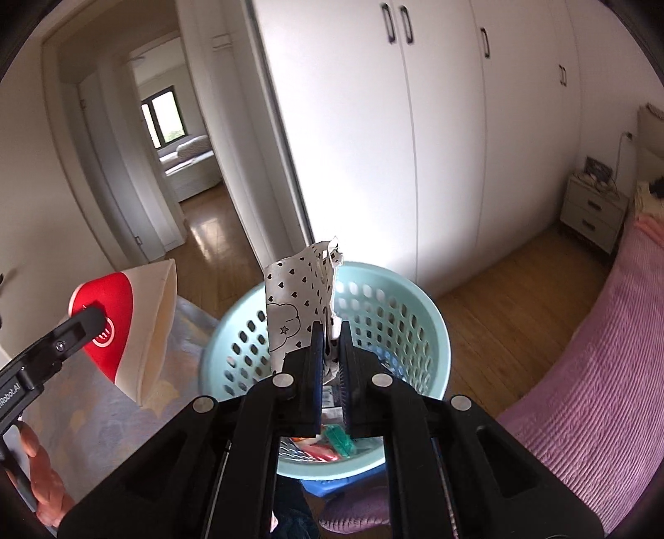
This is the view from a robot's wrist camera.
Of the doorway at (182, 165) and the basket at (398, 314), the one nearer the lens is the basket.
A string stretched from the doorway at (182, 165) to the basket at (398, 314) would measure 406.3 cm.
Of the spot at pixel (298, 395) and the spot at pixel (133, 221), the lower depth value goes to the spot at pixel (298, 395).
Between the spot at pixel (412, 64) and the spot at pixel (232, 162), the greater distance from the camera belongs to the spot at pixel (232, 162).
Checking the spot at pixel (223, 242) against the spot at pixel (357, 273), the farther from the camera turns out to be the spot at pixel (223, 242).
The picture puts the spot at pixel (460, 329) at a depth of 97.7 cm.
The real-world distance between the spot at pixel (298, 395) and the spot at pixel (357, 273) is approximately 26.5 cm.
